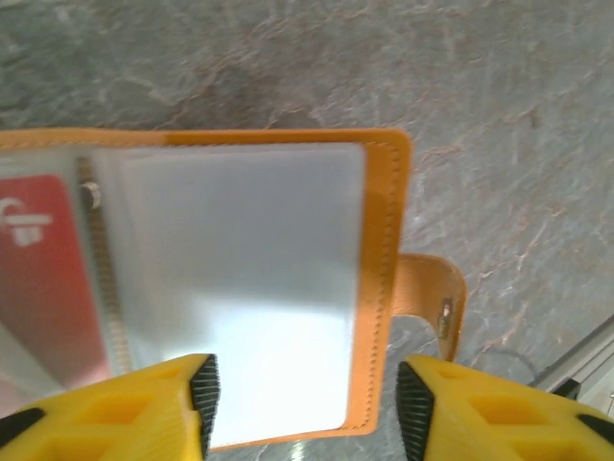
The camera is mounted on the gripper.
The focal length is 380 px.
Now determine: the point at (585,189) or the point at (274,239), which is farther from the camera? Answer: point at (585,189)
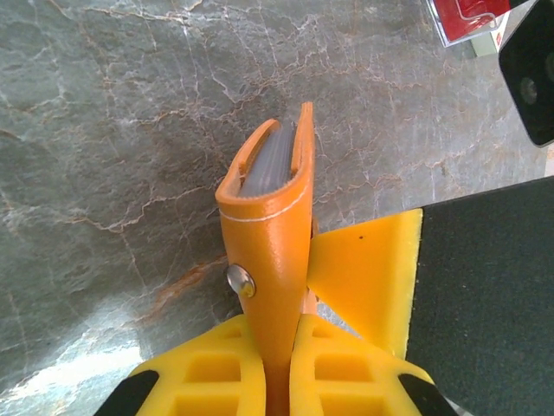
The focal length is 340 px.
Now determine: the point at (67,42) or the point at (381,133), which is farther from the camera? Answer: point at (381,133)
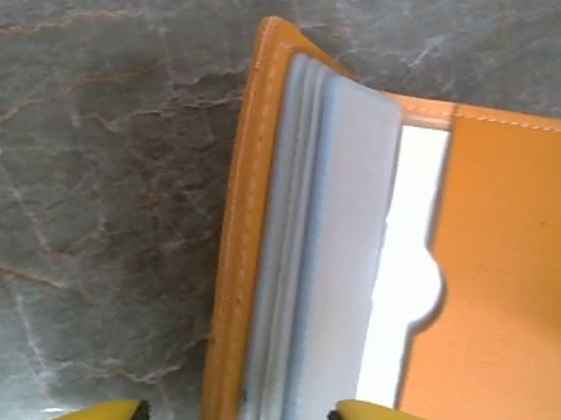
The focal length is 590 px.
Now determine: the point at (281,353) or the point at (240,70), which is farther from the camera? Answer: point at (240,70)
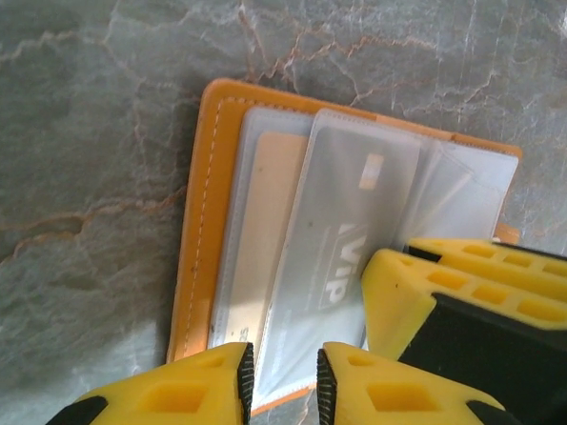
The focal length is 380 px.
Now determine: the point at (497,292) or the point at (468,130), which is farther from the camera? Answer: point at (468,130)
